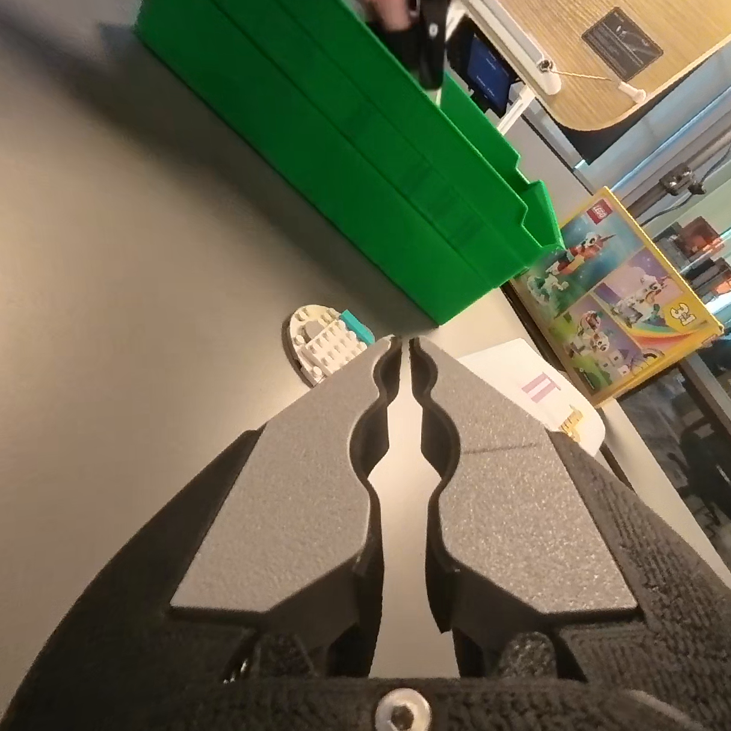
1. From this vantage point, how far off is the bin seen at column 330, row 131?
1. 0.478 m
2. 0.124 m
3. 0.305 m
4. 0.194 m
3
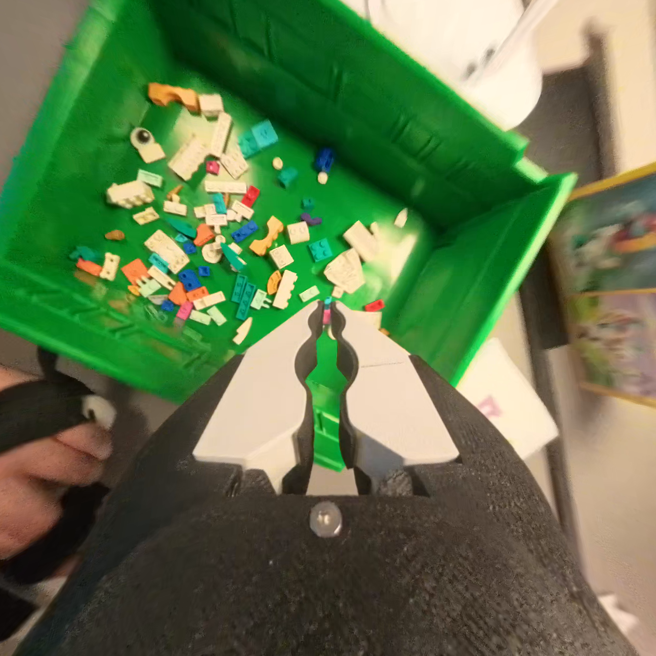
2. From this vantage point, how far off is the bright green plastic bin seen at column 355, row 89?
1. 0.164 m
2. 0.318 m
1
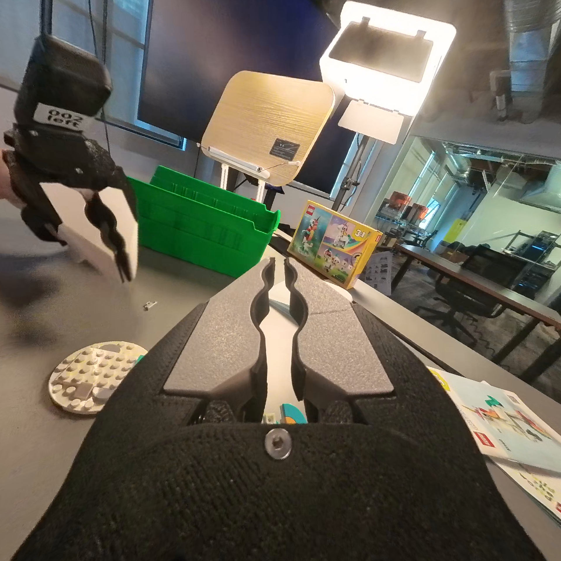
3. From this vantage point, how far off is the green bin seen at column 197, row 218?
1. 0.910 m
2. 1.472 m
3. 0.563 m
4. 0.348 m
4
